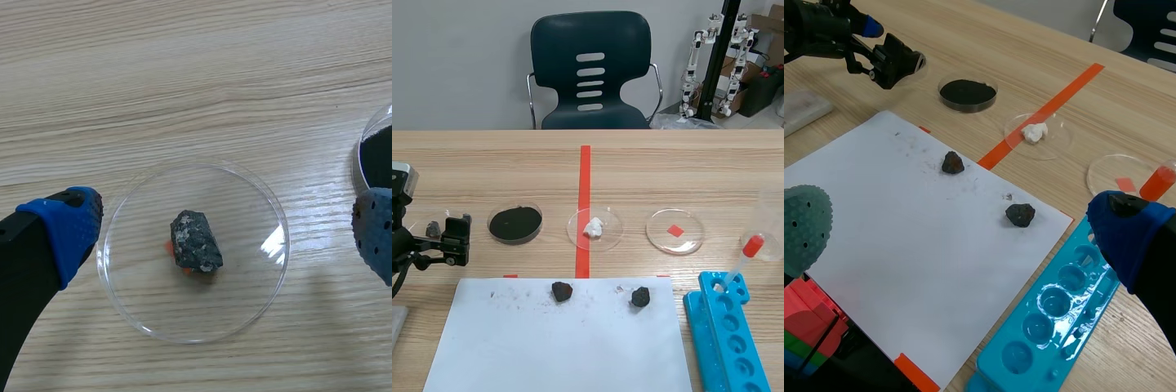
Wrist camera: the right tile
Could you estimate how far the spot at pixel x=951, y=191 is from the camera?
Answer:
Around 0.365 m.
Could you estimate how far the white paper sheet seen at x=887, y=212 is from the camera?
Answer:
Around 0.346 m.
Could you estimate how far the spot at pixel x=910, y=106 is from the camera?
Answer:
Around 0.462 m.
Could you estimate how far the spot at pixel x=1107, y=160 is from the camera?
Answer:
Around 0.399 m.
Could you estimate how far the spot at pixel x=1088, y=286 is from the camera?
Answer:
Around 0.246 m.
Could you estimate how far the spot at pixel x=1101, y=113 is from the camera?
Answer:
Around 0.459 m.
